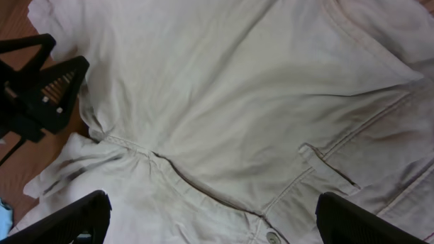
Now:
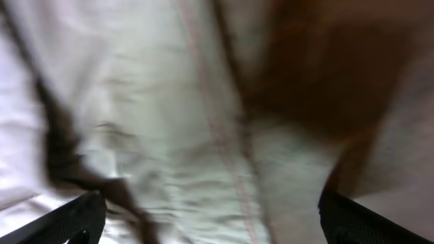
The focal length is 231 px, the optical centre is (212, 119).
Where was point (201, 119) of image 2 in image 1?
[258, 198]
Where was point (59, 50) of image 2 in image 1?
[215, 159]
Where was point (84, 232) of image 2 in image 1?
on the gripper
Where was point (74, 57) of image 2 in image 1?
[220, 163]
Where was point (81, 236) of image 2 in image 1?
on the gripper
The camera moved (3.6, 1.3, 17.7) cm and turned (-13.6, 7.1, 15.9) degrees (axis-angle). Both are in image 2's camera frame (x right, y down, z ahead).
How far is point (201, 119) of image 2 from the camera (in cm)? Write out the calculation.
Same point in image 1: (258, 198)
Lens distortion: small
Corrected for the turn = (258, 198) rotated by (13.6, -7.1, -15.9) degrees = (239, 129)
Shift in x = 239 - 201 = 38 px
Pixels from centre = 239 - 212 = 27 px
Depth = (focal length × move right - pixels from centre × move ahead) / shift = (231 × 3.6 - 27 × 17.7) / 38 = (831.6 - 477.9) / 38 = 353.7 / 38 = 9.3 cm
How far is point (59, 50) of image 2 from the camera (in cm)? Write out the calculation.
Same point in image 1: (215, 159)
Lens distortion: small
Corrected for the turn = (215, 159) rotated by (13.6, -7.1, -15.9) degrees = (190, 106)
Shift in x = 190 - 59 = 131 px
Pixels from centre = 190 - 212 = -22 px
Depth = (focal length × move right - pixels from centre × move ahead) / shift = (231 × 3.6 - (-22) × 17.7) / 131 = (831.6 - (-389.4)) / 131 = 1221 / 131 = 9.3 cm
